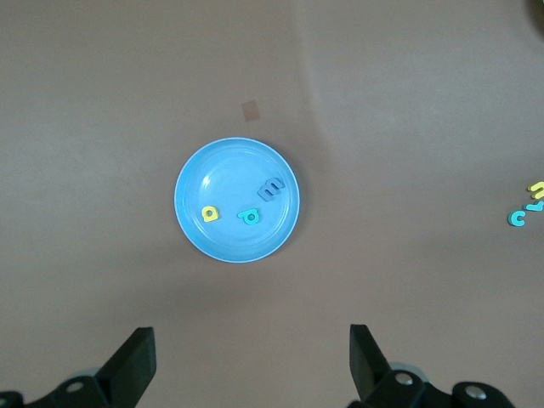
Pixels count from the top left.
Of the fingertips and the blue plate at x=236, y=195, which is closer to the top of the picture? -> The blue plate at x=236, y=195.
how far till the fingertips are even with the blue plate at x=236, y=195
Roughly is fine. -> Approximately 38 centimeters.
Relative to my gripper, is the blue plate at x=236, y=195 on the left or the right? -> Left.
